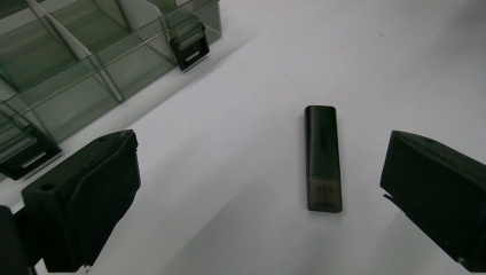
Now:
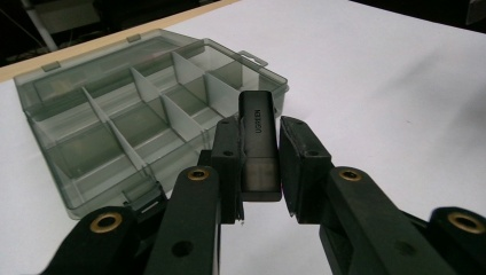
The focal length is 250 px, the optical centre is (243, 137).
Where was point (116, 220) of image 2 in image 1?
on the gripper
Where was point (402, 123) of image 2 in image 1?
[374, 37]
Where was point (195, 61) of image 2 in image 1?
out of view
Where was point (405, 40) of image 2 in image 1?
out of view
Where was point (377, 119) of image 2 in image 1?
[343, 35]
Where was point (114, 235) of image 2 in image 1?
on the gripper
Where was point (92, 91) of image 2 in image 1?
out of view
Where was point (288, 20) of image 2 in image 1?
out of view
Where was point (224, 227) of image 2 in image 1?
hidden
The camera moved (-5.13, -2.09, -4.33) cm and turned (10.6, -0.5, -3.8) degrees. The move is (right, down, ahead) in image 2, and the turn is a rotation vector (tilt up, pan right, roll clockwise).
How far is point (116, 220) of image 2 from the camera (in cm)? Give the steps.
Same point in image 1: it moves with the camera, so can't triangulate
Estimated depth ≈ 5.9 cm
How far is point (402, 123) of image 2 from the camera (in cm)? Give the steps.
Same point in image 1: (374, 37)
Lens distortion: small
Without the rotation = (374, 37) rotated by (-10.6, 0.5, 3.8) degrees = (375, 95)
Shift in y = 95 − 123 = -28 px
Pixels from centre = 95 − 137 = -42 px
Depth = (focal length × move down − pixels from centre × move ahead) ÷ shift = (250 × (-2.09) − (-42) × (-4.33)) ÷ (-28) = (-522.5 − 181.86) ÷ (-28) = -704.36 ÷ (-28) = 25.2 cm
